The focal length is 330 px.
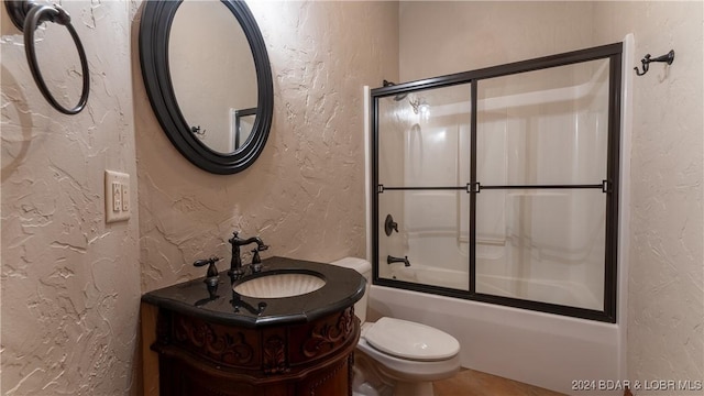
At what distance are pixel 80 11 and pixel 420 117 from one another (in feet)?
7.32

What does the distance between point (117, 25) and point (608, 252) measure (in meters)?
2.21

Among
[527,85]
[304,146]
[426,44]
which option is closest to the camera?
[304,146]

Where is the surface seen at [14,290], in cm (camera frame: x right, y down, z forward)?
(-54, 15, 52)

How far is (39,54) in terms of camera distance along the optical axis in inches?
22.6

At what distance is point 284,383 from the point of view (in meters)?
0.83

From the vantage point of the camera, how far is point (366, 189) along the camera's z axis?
2240mm

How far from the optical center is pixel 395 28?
2715 millimetres

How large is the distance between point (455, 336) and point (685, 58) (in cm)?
165

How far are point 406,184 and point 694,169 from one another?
170cm

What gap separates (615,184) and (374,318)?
1.59 meters

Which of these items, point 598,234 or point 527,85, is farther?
point 527,85

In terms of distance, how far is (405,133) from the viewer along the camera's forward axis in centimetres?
263

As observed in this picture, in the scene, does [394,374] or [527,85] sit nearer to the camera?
[394,374]

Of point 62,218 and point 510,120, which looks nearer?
point 62,218

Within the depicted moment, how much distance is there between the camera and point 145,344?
935mm

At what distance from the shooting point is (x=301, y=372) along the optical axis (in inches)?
33.0

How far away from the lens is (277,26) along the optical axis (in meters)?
1.50

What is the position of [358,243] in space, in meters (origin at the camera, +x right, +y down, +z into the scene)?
(0.04, 0.30, 2.15)

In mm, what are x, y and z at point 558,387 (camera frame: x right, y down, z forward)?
(1092, 1005, 1722)

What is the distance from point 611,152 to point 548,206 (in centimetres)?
71

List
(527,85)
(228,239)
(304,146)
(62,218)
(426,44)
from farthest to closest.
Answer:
(426,44), (527,85), (304,146), (228,239), (62,218)

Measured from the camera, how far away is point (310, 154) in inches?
66.4
